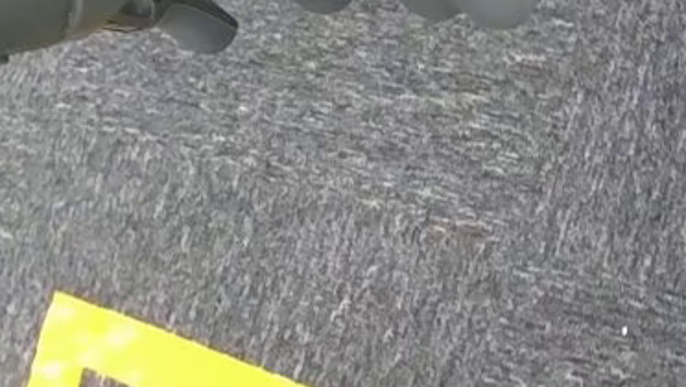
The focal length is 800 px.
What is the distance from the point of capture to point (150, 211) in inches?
29.68

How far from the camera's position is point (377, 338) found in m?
0.66

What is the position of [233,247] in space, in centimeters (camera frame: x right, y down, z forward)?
(-9.9, 5.0, 71.8)

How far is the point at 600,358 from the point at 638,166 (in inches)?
6.01

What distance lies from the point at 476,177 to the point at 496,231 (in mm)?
48

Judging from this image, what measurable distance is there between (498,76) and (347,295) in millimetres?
224

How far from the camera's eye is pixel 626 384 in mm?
596

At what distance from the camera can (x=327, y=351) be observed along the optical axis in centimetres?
67.1

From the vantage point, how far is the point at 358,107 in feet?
2.31

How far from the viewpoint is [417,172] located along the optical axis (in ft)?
2.22

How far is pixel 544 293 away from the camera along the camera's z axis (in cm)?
62.6

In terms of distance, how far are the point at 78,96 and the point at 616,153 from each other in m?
0.52

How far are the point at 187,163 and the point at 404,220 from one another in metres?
0.22

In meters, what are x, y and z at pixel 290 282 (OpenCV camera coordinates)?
(-0.046, 0.079, 0.693)

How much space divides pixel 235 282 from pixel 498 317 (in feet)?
0.77

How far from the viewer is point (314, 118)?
71.7cm

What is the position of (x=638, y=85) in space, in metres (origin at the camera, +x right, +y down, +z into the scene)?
(0.235, -0.085, 0.637)

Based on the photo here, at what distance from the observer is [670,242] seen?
60.7cm
